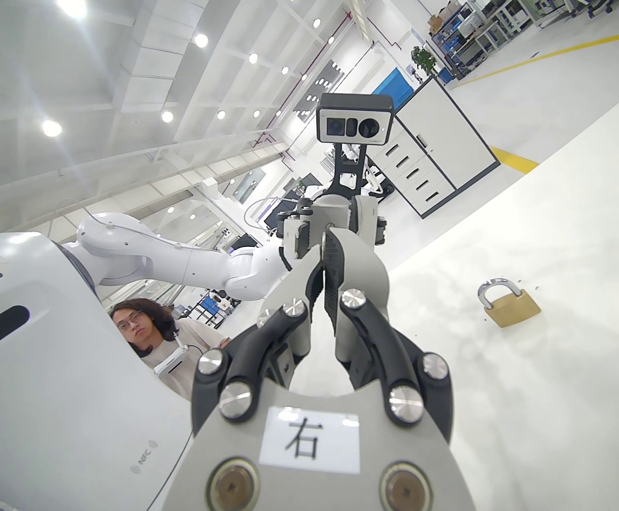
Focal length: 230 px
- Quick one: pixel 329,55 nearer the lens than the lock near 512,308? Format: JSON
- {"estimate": false}
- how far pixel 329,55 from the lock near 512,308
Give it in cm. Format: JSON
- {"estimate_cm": 675}
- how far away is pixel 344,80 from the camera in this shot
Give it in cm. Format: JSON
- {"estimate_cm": 536}
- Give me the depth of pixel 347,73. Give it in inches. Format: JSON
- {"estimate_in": 209}
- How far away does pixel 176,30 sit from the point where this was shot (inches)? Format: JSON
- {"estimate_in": 110}
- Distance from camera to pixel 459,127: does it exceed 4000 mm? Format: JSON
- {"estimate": false}
